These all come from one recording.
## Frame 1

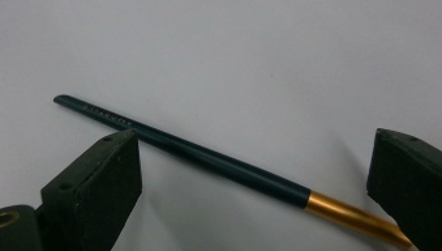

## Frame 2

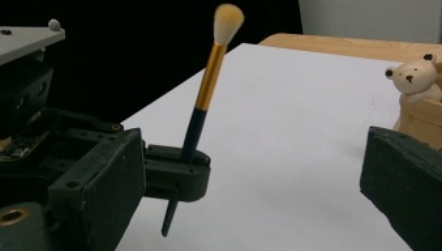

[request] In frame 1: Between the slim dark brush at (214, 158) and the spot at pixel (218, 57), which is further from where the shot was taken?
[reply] The spot at pixel (218, 57) is further.
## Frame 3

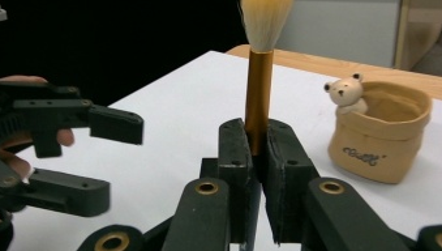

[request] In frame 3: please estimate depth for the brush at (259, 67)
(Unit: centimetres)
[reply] Depth: 9.1 cm.
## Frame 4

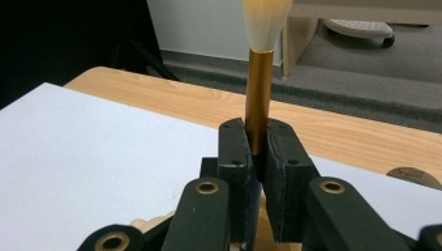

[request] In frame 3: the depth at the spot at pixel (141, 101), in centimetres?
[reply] Close to 54.1 cm.
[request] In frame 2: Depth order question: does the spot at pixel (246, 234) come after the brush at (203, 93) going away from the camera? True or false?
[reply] true
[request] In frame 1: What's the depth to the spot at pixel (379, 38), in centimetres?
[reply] I'd say 12.8 cm.
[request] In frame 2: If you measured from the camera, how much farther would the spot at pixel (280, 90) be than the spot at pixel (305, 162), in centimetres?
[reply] The gap is 12.9 cm.
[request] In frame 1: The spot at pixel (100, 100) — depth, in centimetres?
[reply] Approximately 12.3 cm.
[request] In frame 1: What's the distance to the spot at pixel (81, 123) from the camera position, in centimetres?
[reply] 11.9 cm, roughly.
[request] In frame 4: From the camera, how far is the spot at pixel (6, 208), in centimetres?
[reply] Its depth is about 29.1 cm.
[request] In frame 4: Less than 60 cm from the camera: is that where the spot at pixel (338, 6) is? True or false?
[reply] false
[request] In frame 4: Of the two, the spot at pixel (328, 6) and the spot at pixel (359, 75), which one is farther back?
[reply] The spot at pixel (359, 75) is the more distant one.
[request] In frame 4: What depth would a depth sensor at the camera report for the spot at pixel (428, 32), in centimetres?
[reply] Looks like 163.2 cm.
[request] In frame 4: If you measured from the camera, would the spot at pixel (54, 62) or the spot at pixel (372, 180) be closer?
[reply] Closer: the spot at pixel (372, 180)
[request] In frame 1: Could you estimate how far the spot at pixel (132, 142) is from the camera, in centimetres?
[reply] I'd estimate 8.4 cm.
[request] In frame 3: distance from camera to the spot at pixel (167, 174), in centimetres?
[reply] 35.5 cm or so.
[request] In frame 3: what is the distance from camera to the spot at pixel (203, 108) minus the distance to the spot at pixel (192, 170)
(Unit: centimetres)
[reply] Around 11.7 cm, I think.
